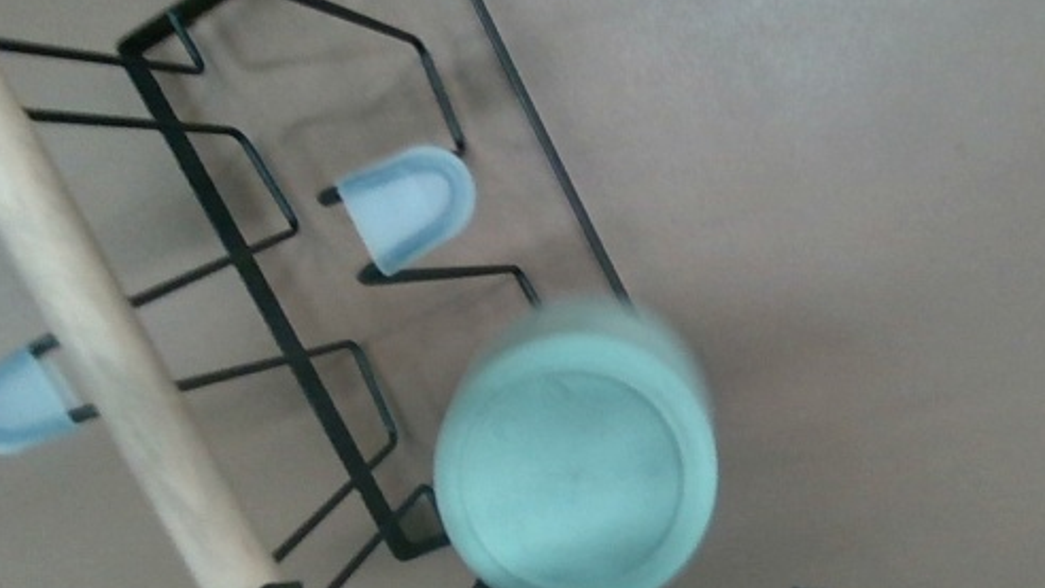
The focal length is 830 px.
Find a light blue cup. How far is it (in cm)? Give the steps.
Position in the image: (576, 444)
Edges: (436, 457), (716, 457)
Span in pixels = 716 - 436 = 280 px
Physical span ≈ 6.9 cm
Distance from the camera = focal length × physical span / span in pixels = 830 × 6.9 / 280 = 20.5 cm
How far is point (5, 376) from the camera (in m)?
0.17
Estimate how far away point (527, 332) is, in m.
0.21
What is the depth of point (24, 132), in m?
0.14
